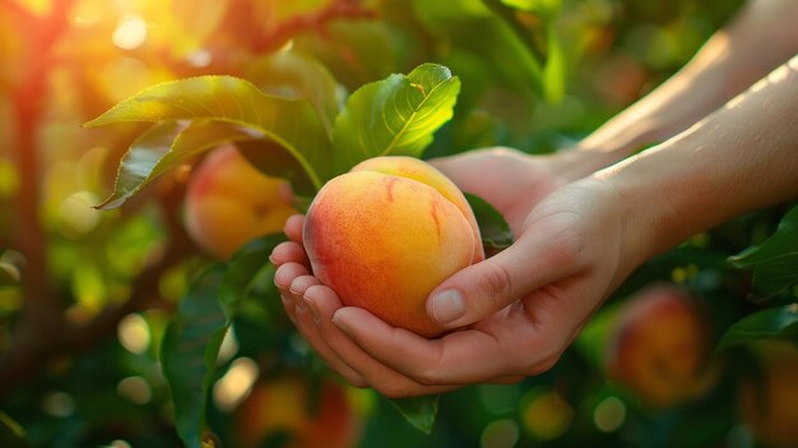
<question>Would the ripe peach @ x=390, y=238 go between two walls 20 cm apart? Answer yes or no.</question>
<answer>yes</answer>
